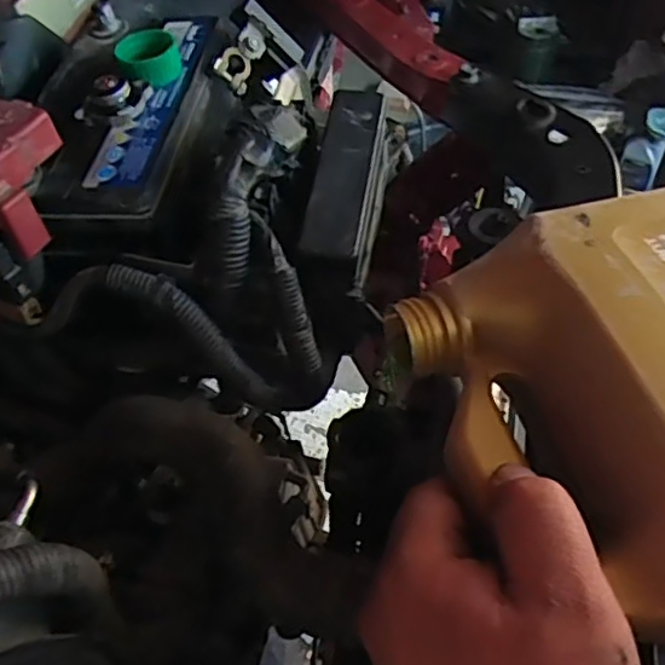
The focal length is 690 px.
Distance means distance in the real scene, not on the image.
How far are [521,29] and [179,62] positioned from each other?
6.173 feet

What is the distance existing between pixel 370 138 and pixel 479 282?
210 millimetres

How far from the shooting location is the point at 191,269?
0.435 meters

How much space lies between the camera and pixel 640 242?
11.87 inches

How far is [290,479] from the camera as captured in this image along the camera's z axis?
0.739m

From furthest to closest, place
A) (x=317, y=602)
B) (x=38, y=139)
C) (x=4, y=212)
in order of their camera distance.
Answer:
(x=38, y=139)
(x=4, y=212)
(x=317, y=602)

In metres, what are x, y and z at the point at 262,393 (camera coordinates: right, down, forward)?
(-0.045, 0.040, 0.454)

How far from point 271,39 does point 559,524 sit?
18.04 inches

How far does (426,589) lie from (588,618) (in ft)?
0.168

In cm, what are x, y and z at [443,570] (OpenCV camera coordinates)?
(3.8, 8.2, 23.9)

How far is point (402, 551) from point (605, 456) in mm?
93

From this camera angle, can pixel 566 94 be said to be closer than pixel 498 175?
No

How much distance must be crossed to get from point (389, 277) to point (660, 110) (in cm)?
142.9

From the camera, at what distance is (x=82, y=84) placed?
0.516m

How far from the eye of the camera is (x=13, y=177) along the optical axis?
1.412 ft

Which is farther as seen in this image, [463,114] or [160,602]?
[463,114]

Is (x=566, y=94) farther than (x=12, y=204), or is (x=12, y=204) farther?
(x=566, y=94)

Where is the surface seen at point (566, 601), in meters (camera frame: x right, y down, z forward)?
(0.073, 0.084, 0.218)

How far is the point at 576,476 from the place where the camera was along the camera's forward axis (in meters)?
0.290

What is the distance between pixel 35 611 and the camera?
0.350 meters

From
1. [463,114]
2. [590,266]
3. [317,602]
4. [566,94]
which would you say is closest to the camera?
[590,266]

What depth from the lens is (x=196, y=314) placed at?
0.432 meters

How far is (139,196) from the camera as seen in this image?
438 millimetres
